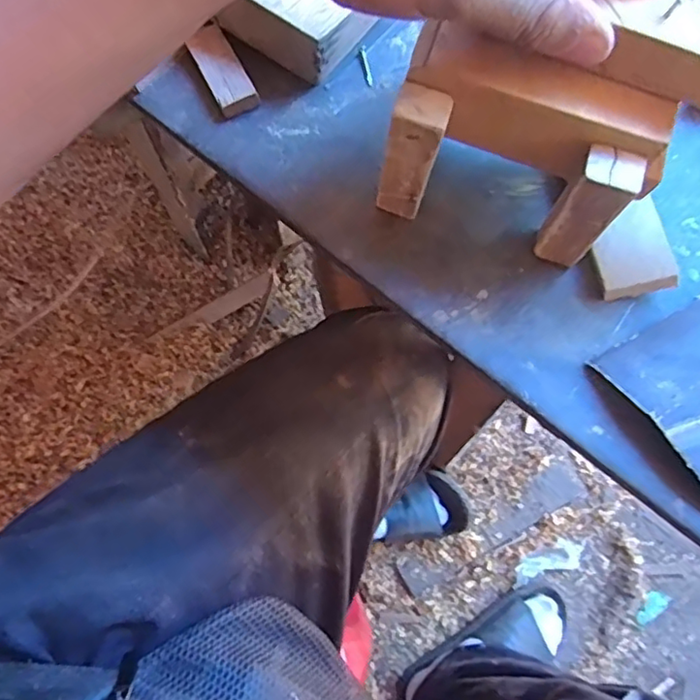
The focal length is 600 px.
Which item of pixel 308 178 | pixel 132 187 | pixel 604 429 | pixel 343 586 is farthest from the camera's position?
pixel 132 187

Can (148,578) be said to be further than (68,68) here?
Yes

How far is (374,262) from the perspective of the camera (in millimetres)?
296

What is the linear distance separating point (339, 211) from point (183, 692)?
275 millimetres

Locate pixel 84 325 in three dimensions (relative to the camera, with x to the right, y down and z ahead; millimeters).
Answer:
(-452, -42, 1021)

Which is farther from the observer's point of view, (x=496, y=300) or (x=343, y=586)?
(x=343, y=586)

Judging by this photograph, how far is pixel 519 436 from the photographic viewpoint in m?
0.965

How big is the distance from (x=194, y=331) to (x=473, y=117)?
0.803 m

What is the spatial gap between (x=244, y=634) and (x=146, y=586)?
0.218 ft

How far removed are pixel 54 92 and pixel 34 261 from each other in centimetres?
95.4

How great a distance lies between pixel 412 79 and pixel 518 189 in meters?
0.097

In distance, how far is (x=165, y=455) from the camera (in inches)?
16.00

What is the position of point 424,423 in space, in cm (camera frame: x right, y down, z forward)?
(6.0, 5.9, 49.1)

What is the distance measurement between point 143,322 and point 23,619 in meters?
0.753

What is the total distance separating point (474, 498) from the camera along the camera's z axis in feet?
3.085

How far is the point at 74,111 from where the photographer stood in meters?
0.209

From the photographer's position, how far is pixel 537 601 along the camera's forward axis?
89.5cm

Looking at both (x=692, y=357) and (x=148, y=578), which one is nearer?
(x=692, y=357)

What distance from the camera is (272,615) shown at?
39.2 centimetres

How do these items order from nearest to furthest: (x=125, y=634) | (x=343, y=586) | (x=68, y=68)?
(x=68, y=68), (x=125, y=634), (x=343, y=586)

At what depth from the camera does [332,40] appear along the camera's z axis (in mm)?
311

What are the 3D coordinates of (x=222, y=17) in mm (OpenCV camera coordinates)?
(-71, -186, 332)

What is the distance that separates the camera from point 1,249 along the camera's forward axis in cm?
102.1
